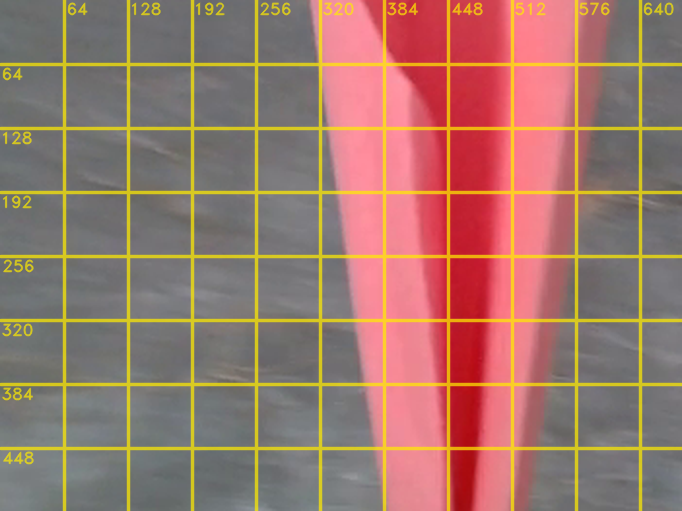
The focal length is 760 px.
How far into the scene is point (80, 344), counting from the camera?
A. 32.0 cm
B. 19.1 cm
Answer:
A
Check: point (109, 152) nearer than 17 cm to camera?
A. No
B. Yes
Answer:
A
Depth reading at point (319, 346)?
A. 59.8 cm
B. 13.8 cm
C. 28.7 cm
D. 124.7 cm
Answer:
C
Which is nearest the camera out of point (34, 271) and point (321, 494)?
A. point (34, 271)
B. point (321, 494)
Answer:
B
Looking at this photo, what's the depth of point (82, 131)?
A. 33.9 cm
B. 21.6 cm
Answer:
A
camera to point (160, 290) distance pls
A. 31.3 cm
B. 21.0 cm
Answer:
A
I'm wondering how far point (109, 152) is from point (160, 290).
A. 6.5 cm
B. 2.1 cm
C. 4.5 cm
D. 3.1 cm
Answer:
A
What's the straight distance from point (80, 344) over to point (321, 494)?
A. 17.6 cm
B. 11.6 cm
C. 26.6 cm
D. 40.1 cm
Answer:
B
